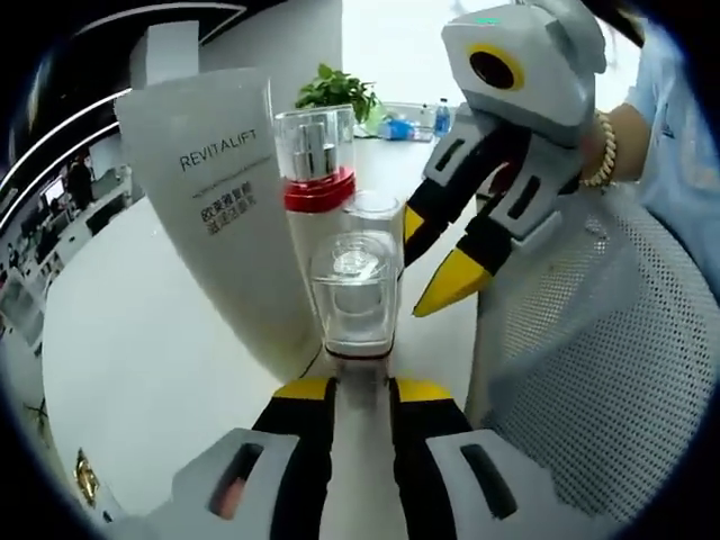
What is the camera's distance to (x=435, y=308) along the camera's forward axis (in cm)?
12.3

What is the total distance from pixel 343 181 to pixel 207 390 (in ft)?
0.611

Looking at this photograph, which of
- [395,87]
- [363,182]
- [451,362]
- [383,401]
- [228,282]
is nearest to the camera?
[228,282]

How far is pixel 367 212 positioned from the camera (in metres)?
0.099

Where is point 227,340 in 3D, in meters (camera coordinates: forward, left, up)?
(0.184, 0.124, -0.064)

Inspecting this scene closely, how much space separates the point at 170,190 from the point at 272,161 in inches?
1.66

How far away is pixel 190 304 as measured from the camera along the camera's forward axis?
0.216 metres

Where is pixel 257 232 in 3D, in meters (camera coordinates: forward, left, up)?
(0.078, 0.038, 0.013)

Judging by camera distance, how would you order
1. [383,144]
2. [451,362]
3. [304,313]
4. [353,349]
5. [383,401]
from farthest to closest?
[383,144] → [451,362] → [383,401] → [304,313] → [353,349]

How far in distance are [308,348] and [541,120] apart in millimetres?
170

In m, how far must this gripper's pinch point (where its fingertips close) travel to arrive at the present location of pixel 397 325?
0.079

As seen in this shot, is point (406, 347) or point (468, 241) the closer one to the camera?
point (468, 241)

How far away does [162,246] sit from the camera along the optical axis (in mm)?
317

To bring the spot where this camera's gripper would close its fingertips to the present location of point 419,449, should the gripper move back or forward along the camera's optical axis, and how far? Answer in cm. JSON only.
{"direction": "back", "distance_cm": 6.8}

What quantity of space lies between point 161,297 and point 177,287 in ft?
0.091

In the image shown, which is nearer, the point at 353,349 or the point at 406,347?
the point at 353,349

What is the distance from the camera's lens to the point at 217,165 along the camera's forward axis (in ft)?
0.186

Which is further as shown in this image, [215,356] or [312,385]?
[215,356]

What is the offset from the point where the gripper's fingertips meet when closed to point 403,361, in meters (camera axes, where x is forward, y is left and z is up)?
(0.046, -0.032, -0.020)

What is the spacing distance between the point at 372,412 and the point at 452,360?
0.074 metres

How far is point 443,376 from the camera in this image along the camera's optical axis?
6.23 inches

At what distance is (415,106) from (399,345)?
248.3cm

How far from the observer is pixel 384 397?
5.83 inches

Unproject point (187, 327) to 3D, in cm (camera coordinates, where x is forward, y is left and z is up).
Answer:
(19.1, 18.3, -6.0)

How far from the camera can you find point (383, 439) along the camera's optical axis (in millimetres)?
125

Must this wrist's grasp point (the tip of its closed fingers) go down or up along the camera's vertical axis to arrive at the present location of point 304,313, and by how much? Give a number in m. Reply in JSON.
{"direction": "up", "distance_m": 0.028}

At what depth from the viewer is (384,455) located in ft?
0.383
